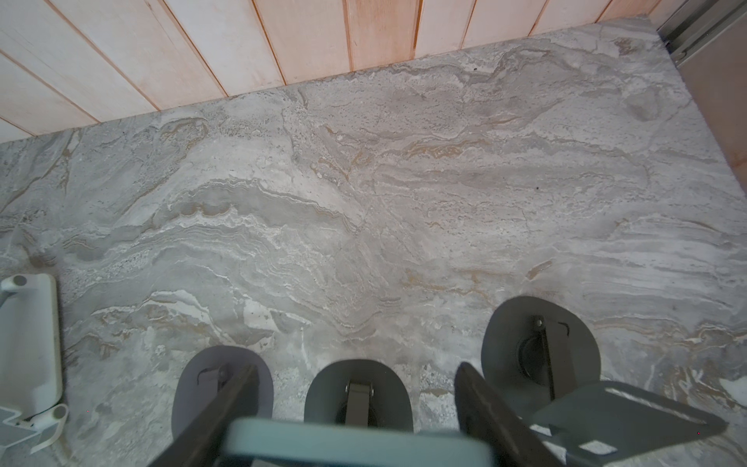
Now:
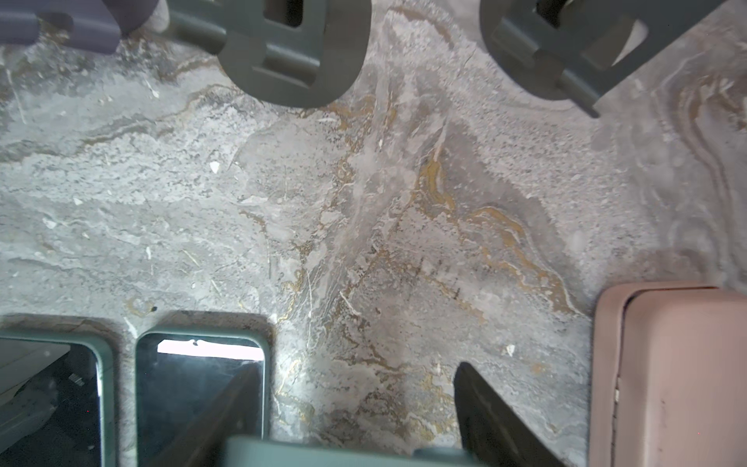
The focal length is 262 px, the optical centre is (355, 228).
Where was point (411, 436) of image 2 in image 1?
out of view
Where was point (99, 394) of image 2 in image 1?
out of view
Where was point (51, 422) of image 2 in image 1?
out of view
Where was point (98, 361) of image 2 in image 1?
out of view
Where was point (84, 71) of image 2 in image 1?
out of view
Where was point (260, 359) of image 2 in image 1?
out of view
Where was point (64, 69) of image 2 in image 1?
out of view
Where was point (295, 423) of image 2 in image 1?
out of view
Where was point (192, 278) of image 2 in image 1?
out of view
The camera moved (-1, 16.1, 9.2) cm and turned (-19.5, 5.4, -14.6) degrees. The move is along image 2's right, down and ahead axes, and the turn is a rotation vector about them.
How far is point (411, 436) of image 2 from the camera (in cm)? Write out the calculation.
Same point in image 1: out of view, so can't triangulate
Estimated depth ~ 16.0 cm
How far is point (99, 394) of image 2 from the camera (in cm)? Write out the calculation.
Same point in image 1: out of view, so can't triangulate
Estimated depth ~ 14.3 cm
